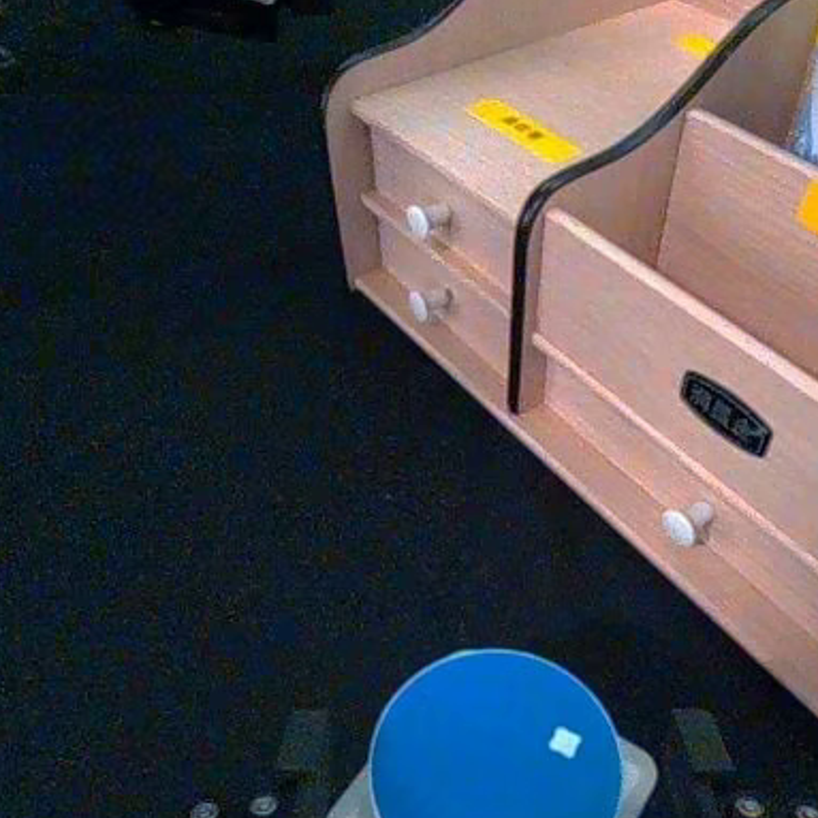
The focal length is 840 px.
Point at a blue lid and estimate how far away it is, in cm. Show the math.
Position in the image: (496, 763)
Edges: (370, 775), (620, 775)
Size in the image = 620 - 370 = 250 px
Physical size ~ 5.2 cm
Depth = focal length * physical size / size in the image = 840 * 5.2 / 250 = 17.5 cm
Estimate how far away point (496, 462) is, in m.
0.305
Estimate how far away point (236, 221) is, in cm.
41.1
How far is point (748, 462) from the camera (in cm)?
22.6
